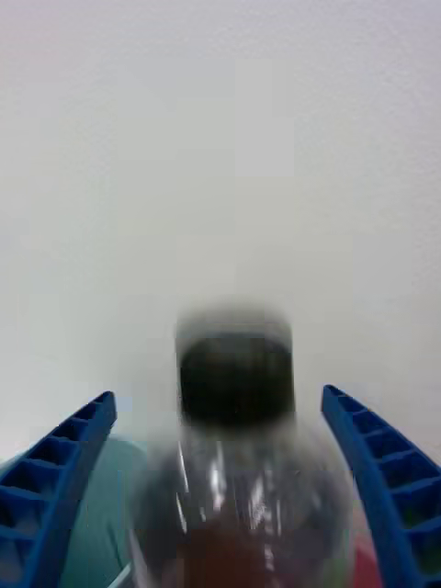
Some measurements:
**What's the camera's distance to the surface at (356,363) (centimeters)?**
approximately 20.9 centimeters

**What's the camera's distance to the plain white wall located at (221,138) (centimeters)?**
approximately 20.0 centimeters

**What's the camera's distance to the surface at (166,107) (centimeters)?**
approximately 20.8 centimeters

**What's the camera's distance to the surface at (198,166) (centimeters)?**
approximately 21.1 centimeters

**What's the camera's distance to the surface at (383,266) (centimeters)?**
approximately 18.7 centimeters

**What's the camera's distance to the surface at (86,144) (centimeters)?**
approximately 25.0 centimeters

